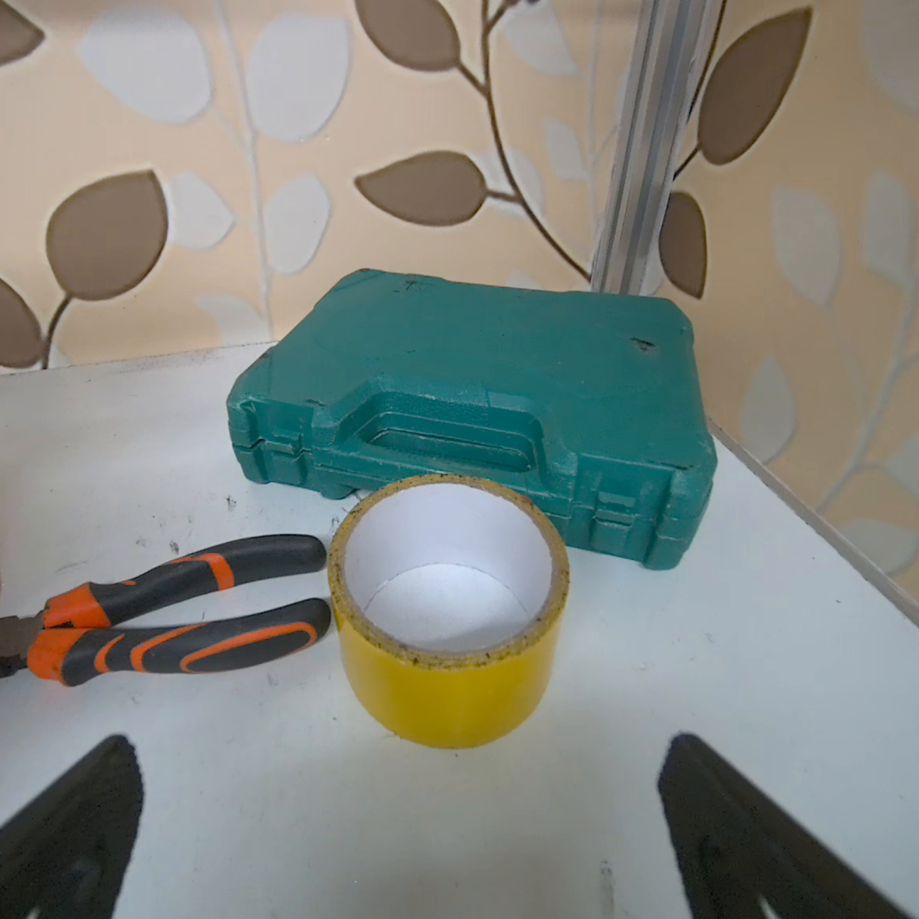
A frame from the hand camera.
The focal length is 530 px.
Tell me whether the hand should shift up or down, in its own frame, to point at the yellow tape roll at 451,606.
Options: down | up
down
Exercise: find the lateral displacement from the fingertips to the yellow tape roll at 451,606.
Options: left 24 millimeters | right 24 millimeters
right 24 millimeters
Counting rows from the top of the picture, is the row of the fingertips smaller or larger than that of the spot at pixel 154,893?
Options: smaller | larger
smaller
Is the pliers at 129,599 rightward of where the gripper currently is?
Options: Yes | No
No
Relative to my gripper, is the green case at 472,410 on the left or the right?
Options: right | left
right
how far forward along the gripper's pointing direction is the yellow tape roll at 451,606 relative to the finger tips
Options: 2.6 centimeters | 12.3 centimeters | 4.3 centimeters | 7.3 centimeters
12.3 centimeters
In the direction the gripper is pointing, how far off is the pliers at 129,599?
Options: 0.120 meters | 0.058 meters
0.120 meters
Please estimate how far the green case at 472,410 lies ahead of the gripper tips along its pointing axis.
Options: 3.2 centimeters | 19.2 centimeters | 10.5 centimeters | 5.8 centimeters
19.2 centimeters
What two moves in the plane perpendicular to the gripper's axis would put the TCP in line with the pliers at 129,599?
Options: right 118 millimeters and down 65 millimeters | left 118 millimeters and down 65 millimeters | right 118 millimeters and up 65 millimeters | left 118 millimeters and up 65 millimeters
left 118 millimeters and down 65 millimeters
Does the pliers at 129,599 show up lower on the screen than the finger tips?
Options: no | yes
no
